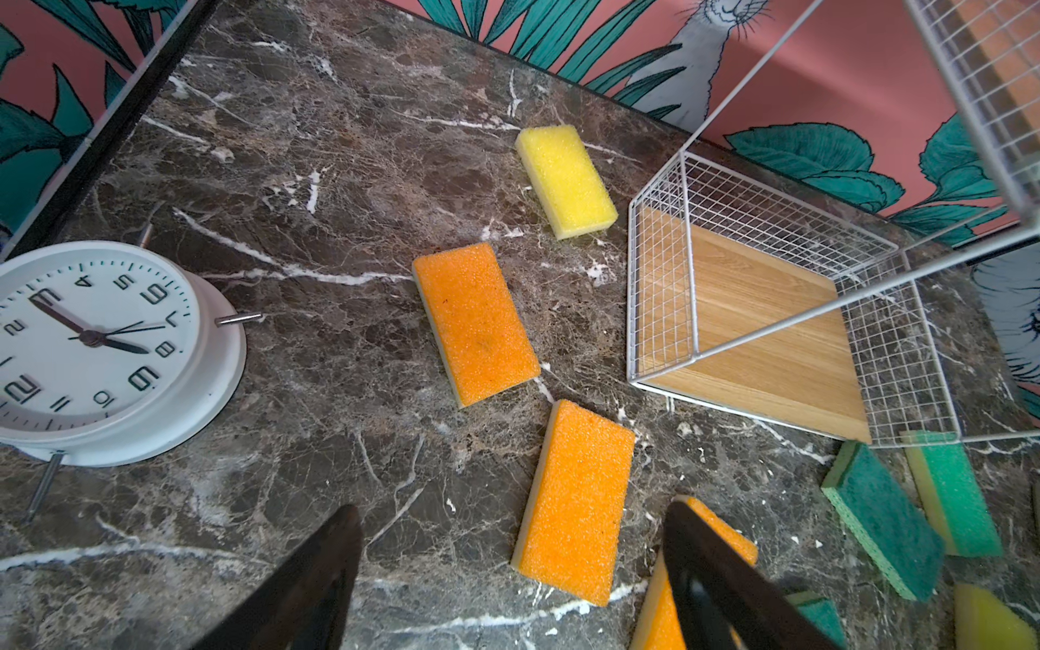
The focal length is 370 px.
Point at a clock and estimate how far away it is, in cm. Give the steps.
Location: (121, 362)
Endpoints: (122, 244), (122, 463)
Apparent size = 463 - 244 = 219 px
Real size ~ 11.4 cm
Depth = focal length * real size / apparent size = 370 * 11.4 / 219 = 19.3 cm
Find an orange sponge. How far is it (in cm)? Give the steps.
Location: (489, 357)
Endpoints: (446, 251), (501, 390)
Apparent size = sqrt((501 - 446)**2 + (390 - 251)**2) = 149 px
Real size ~ 11.5 cm
Depth = focal length * real size / apparent size = 370 * 11.5 / 149 = 28.6 cm
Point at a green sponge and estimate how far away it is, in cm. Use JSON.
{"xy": [890, 526], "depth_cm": 35.2}
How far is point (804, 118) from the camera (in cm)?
50.9
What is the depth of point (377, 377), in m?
0.272
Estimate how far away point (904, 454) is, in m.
0.421
